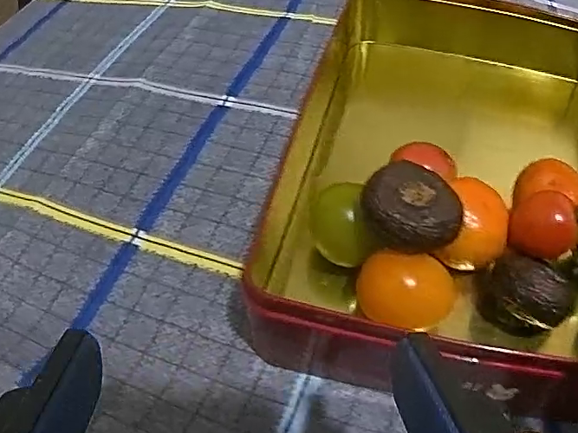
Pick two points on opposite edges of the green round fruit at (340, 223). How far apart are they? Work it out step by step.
Actual size ≈ 3.5 cm
Edges: (331, 185), (351, 267)
Size in pixels = √((351 - 331)² + (267 - 185)²) = 84 px
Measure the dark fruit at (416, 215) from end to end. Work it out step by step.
Actual size ≈ 3.7 cm
Edges: (385, 166), (437, 248)
Size in pixels = √((437 - 385)² + (248 - 166)²) = 97 px
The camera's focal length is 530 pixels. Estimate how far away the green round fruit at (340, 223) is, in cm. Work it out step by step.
Depth = focal length × actual size / size in pixels = 530 × 3.5 / 84 = 22.1 cm
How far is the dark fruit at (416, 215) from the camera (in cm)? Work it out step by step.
Depth = focal length × actual size / size in pixels = 530 × 3.7 / 97 = 20.2 cm
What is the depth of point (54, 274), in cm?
24.8
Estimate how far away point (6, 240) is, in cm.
26.4
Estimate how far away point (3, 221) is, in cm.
27.3
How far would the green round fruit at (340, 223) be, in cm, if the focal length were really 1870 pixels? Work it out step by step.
Depth = focal length × actual size / size in pixels = 1870 × 3.5 / 84 = 77.9 cm
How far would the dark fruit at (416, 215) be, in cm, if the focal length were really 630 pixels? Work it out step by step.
Depth = focal length × actual size / size in pixels = 630 × 3.7 / 97 = 24.0 cm
